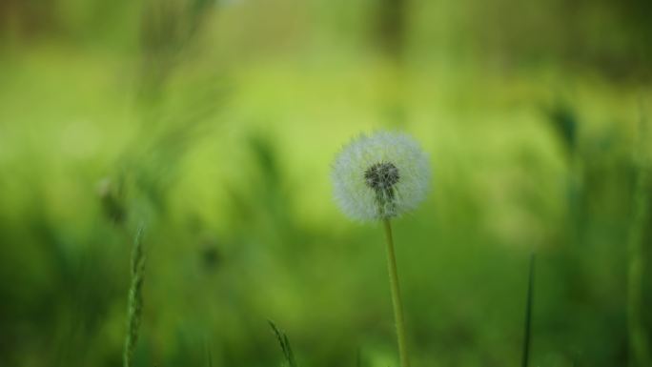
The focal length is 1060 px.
* **the white dandelion puff width, estimated:** 4 cm.
* **the white dandelion puff depth value:** 47 cm.
